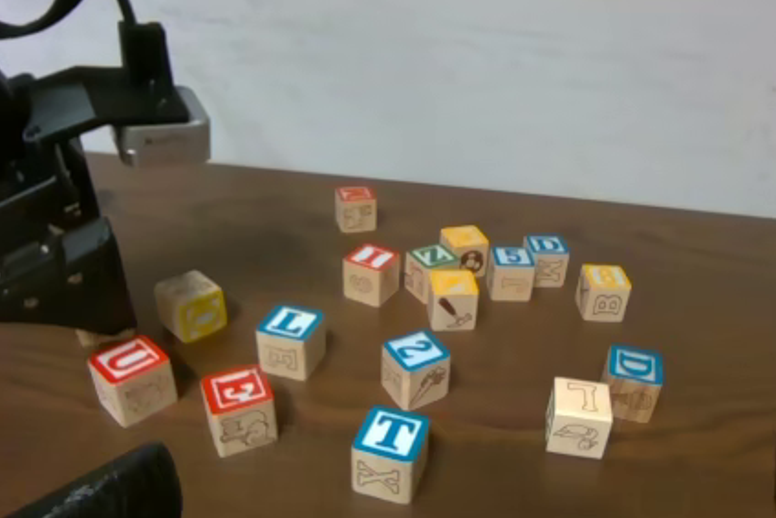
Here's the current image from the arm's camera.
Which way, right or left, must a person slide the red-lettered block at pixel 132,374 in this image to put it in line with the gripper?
right
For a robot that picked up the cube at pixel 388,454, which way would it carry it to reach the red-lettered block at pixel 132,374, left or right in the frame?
left
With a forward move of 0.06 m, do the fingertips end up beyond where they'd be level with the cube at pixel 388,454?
No.
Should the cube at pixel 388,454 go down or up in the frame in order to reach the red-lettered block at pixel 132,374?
up
